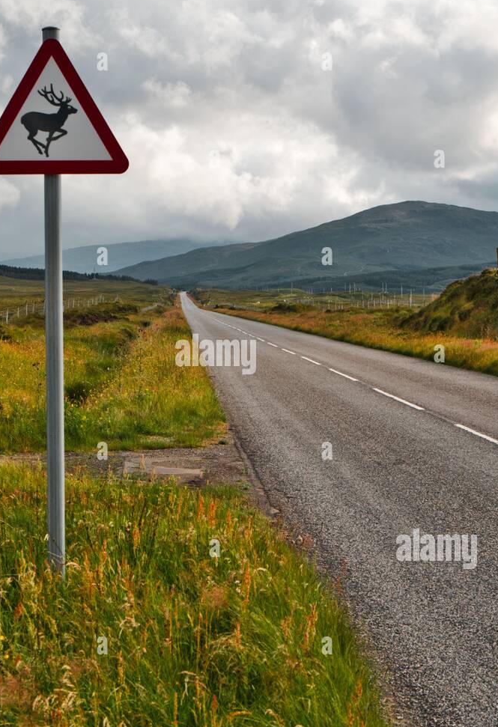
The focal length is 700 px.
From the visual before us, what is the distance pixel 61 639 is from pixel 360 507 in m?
4.14

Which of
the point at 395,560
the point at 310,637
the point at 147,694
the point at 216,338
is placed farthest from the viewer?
the point at 216,338

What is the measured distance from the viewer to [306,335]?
4112 cm

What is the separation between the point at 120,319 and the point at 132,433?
140ft

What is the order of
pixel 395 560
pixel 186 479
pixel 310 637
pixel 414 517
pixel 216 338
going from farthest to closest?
pixel 216 338, pixel 186 479, pixel 414 517, pixel 395 560, pixel 310 637

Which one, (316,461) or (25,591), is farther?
(316,461)

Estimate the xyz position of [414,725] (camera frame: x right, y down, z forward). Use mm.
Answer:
(776, 1699, 3242)

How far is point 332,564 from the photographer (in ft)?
17.7

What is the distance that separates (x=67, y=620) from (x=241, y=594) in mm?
986

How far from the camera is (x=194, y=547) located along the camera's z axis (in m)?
4.65

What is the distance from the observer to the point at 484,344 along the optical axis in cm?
2375

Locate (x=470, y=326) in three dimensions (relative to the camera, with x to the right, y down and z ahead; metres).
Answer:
(10.81, -1.80, 34.66)

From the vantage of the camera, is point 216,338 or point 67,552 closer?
point 67,552

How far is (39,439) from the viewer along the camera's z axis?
9761 millimetres

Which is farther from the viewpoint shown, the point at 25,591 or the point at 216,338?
the point at 216,338

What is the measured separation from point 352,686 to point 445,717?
0.50 metres

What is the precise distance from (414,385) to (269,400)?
430 centimetres

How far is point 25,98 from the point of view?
12.8ft

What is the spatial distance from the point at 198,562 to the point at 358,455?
5.43m

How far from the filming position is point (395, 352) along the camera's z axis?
2787 cm

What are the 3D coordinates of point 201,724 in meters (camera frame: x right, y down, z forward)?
(-0.20, 1.50, 2.83)

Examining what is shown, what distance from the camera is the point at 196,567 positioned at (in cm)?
435

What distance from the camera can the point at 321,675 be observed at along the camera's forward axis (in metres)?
3.22
